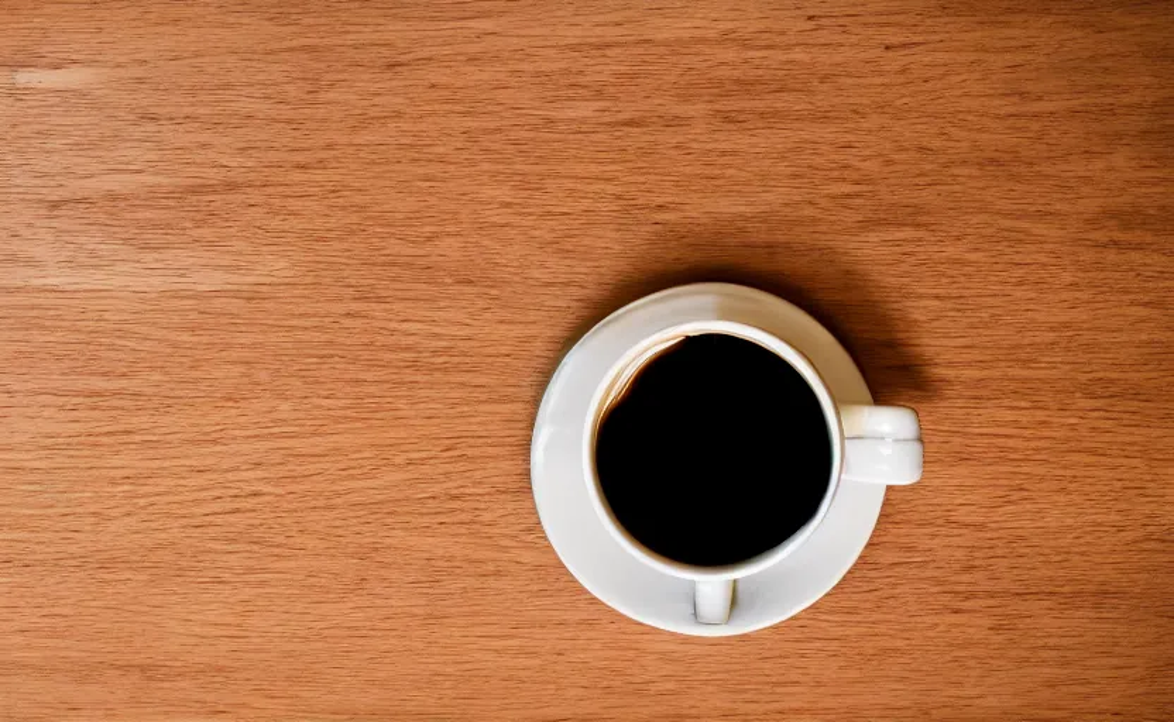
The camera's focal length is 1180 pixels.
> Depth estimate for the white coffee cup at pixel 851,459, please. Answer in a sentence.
In camera coordinates, the white coffee cup at pixel 851,459 has a depth of 17.3 inches.
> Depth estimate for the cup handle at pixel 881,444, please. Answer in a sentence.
In camera coordinates, the cup handle at pixel 881,444 has a depth of 17.0 inches.
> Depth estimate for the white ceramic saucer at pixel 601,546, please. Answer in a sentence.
In camera coordinates, the white ceramic saucer at pixel 601,546 has a depth of 19.5 inches.
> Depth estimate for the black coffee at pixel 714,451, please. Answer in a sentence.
In camera coordinates, the black coffee at pixel 714,451 has a depth of 18.2 inches.
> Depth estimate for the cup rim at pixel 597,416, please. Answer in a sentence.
In camera coordinates, the cup rim at pixel 597,416 has a depth of 17.4 inches.
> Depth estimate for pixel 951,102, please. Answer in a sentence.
In camera coordinates, pixel 951,102 has a depth of 19.7 inches.
